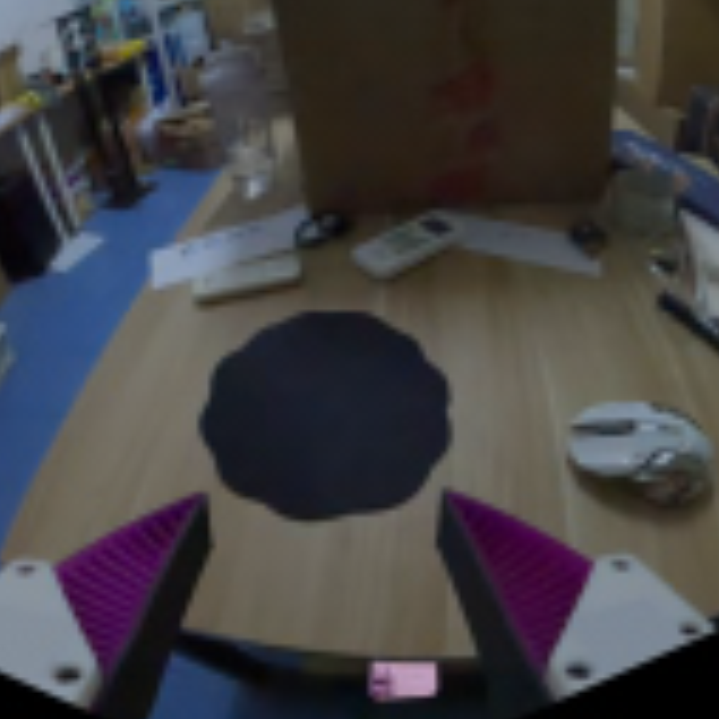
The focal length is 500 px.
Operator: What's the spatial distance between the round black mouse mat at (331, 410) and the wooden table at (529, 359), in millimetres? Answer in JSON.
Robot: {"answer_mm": 178}
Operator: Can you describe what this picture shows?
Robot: A gripper with purple-sided fingers reaches over a wooden table holding a dark scalloped mat, a computer mouse, a remote control, papers and a large cardboard box, with a cluttered room behind.
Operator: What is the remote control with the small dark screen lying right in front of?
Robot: A big cardboard box
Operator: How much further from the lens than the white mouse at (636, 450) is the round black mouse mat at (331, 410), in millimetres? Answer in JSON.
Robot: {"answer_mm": 96}
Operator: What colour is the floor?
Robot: Blue
